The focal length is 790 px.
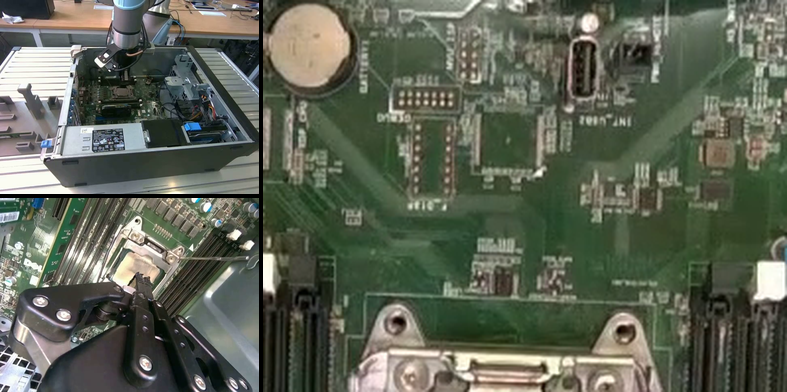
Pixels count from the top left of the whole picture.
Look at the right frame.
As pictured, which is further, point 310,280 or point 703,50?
point 703,50

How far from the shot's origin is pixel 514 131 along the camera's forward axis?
193 millimetres

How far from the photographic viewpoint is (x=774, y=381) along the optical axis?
7.45 inches

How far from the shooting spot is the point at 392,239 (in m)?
0.190

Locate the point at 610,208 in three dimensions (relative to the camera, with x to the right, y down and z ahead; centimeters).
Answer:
(2.1, 0.3, 19.3)

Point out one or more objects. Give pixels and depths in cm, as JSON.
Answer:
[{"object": "lowered cpu cover", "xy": [508, 379], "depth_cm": 18.4}]

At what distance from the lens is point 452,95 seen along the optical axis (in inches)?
7.59

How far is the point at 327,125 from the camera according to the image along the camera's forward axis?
0.628 feet

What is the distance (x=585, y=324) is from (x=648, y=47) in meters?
0.067

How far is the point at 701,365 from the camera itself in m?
0.190

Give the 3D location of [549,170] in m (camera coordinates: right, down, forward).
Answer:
(0.006, -0.006, 0.193)

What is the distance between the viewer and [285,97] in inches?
7.54

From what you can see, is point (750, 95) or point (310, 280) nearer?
point (310, 280)

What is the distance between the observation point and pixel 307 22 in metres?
0.187

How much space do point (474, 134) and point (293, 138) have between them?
0.146ft

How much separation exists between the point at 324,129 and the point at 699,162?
92mm

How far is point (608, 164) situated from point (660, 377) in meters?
0.053
